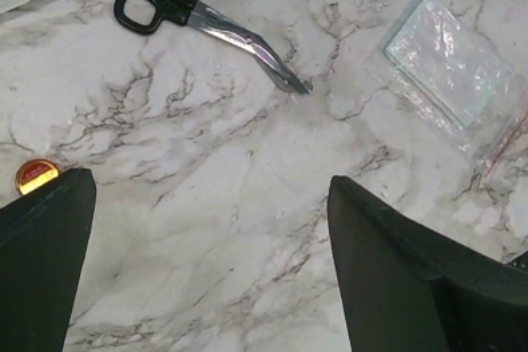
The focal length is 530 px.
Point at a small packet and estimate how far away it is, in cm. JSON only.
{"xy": [431, 59], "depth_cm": 39.6}
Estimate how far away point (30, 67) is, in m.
0.324
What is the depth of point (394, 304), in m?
0.091
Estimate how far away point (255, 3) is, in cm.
37.0
